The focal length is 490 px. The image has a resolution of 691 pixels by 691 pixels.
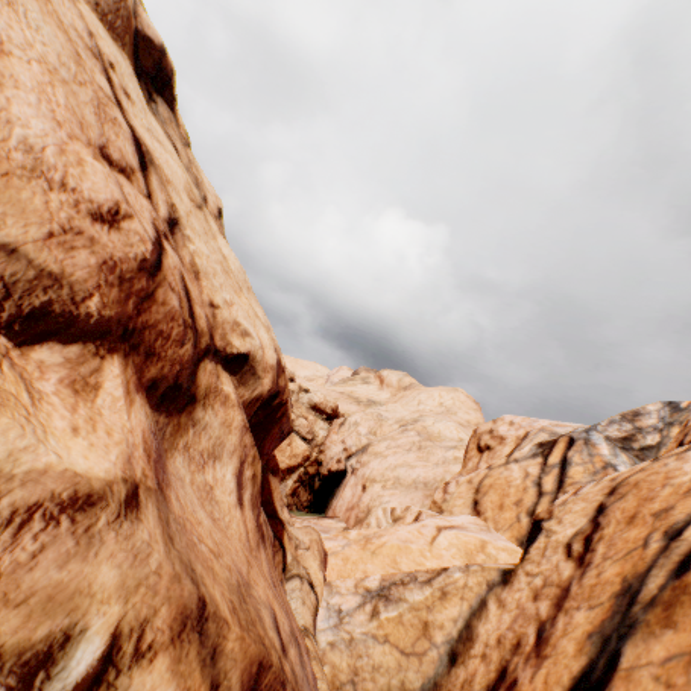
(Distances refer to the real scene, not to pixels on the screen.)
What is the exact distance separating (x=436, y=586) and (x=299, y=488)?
26.0 meters

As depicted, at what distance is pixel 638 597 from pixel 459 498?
1816 cm

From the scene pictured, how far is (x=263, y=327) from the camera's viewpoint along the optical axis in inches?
358

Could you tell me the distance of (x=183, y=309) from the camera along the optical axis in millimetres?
5370

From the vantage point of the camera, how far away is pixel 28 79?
383 cm

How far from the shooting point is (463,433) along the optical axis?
3588 centimetres

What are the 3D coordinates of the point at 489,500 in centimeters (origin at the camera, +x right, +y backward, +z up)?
(751, -2410, -809)

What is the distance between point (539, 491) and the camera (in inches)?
859

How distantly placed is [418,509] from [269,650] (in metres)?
22.8

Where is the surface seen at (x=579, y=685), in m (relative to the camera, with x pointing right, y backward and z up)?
(4.05, -7.70, -5.89)

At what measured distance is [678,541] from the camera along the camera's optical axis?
28.2 ft

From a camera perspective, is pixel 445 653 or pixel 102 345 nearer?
pixel 102 345

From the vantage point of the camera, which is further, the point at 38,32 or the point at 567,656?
the point at 567,656

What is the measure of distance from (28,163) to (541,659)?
11.7m

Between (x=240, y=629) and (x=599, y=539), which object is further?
(x=599, y=539)

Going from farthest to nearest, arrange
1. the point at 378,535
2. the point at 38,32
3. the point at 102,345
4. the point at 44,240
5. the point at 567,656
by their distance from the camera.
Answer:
the point at 378,535
the point at 567,656
the point at 38,32
the point at 102,345
the point at 44,240

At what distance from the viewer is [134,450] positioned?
3.67 meters

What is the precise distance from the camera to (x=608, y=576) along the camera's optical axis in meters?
9.78

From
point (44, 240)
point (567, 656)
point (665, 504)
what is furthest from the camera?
point (665, 504)

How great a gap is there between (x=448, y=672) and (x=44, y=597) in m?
13.5

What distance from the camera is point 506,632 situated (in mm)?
11777

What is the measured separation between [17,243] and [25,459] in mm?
1490

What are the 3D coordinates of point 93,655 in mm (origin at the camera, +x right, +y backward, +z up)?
(-1498, -2838, -1864)
